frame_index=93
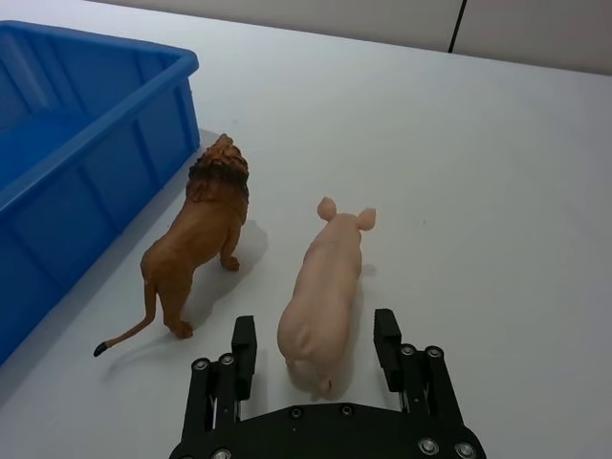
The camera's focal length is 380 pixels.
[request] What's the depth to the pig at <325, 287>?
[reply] 167 millimeters.
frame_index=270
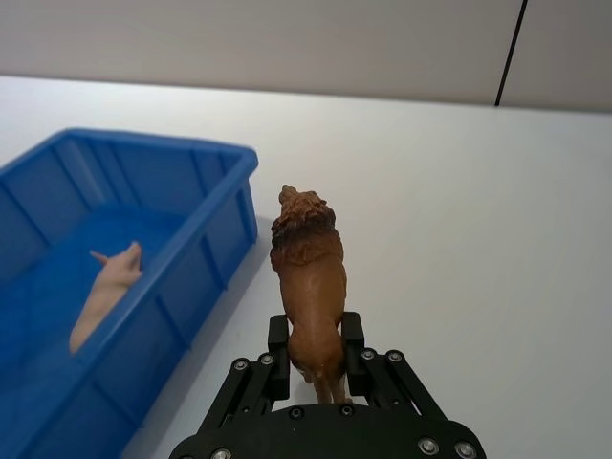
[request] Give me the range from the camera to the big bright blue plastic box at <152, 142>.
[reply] 279 millimeters.
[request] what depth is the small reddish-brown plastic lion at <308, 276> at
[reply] 161 millimeters.
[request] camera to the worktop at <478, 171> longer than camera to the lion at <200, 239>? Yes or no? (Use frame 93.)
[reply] Yes.
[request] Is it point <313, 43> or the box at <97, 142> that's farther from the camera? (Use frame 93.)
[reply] Point <313, 43>.
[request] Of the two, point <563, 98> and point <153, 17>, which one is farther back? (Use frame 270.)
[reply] Point <153, 17>.
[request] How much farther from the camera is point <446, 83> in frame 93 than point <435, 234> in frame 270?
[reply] 101 millimeters.
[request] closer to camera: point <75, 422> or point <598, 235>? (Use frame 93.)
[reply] Point <75, 422>.
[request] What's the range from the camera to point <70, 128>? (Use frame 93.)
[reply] 318 millimeters.
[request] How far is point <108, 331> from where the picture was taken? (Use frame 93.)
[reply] 199 millimeters.
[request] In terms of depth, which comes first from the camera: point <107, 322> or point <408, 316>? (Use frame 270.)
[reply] Point <107, 322>.
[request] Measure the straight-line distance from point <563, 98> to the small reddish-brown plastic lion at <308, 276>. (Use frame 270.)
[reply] 405 millimeters.
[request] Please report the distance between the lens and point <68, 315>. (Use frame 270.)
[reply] 254 millimeters.
